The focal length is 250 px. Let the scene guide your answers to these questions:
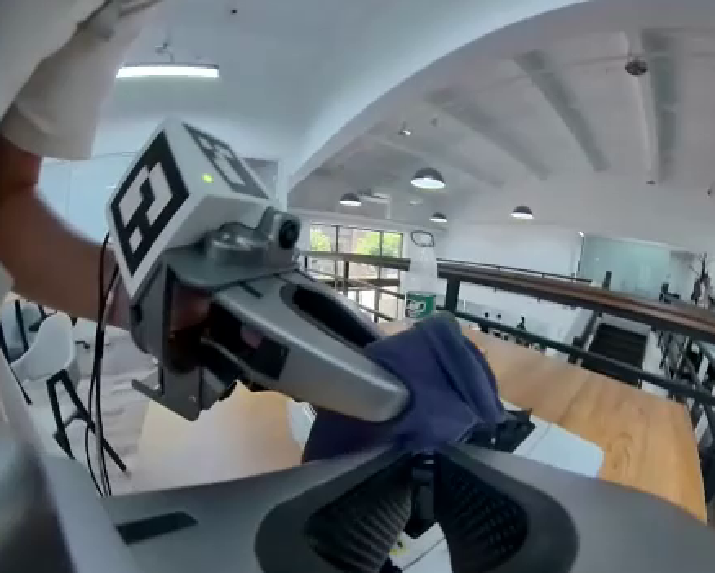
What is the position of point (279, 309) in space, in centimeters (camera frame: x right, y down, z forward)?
(-3.8, 1.1, 12.3)

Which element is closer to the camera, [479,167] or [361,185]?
[479,167]

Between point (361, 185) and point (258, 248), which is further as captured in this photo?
point (361, 185)

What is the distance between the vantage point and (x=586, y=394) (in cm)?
37.9

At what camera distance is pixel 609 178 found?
3.452 meters

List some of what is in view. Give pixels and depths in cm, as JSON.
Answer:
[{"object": "cloth", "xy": [430, 368], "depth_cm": 12.3}]

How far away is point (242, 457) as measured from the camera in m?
0.308

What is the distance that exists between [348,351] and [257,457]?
31.7 centimetres

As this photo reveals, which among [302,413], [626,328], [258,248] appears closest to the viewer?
[258,248]

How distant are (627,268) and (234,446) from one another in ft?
23.278

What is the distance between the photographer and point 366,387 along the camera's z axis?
0.109 meters

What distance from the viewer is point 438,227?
722.0 cm

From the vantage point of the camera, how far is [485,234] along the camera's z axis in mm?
6120

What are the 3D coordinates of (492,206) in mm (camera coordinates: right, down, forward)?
(3480, -2260, 5858)

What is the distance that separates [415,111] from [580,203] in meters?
4.200

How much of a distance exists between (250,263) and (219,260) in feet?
0.060

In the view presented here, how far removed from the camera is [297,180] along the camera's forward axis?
154.11 inches

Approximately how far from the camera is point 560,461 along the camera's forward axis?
6.25 inches
